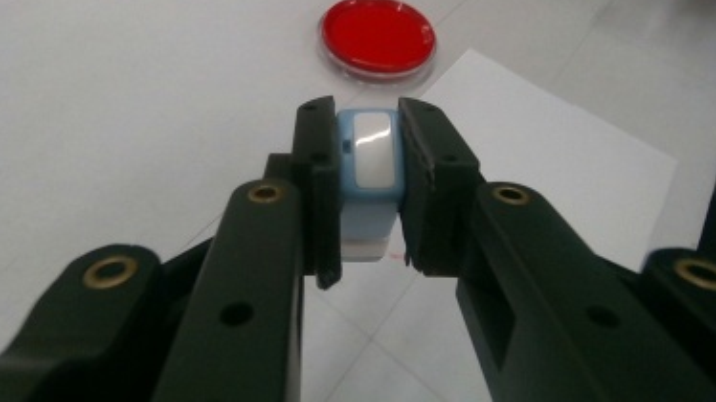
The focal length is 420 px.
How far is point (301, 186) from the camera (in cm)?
8.8
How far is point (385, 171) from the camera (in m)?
0.103
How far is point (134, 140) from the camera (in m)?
0.224
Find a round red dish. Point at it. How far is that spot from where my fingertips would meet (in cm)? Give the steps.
Where the fingertips would meet: at (355, 154), depth: about 10.8 cm
Round red dish: at (378, 35), depth: about 27.4 cm
Ahead = object depth - fingertip depth = 27.4 - 10.8 = 16.6 cm
Right of the fingertips: about 2.2 cm
Down from the fingertips: about -8.6 cm
Total distance = sqrt(ahead^2 + right^2 + down^2) = sqrt(16.6^2 + 2.2^2 + (-8.6)^2) = 18.8 cm
